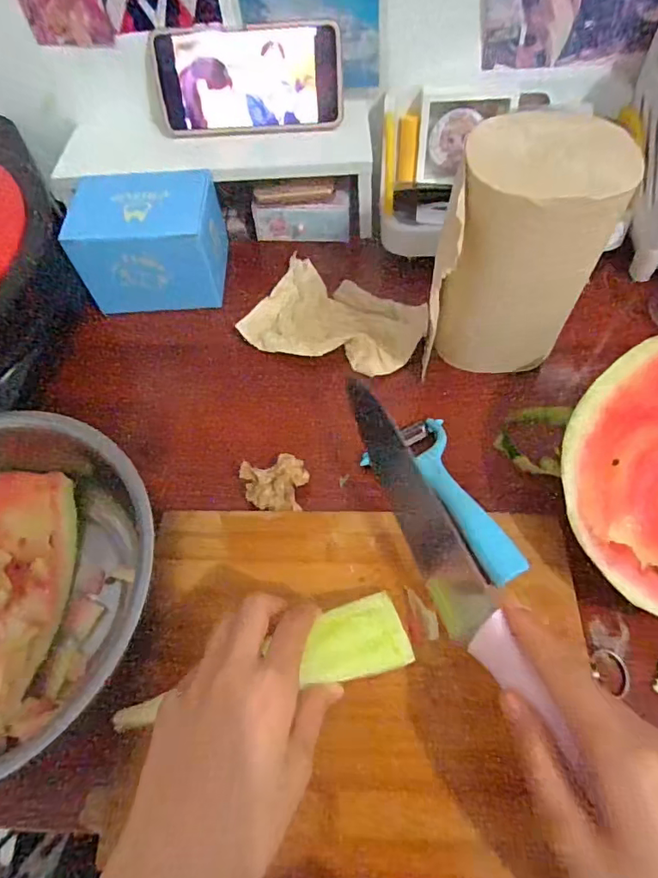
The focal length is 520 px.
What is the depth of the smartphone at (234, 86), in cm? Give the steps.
Edge pixels: (155, 83), (342, 73)
Physical size parallel to the image plane ≈ 17.0 cm
Size in pixels = sqrt((342 - 155)^2 + (83 - 73)^2) = 187 px
Depth = focal length * physical size / size in pixels = 520 * 17.0 / 187 = 47.3 cm
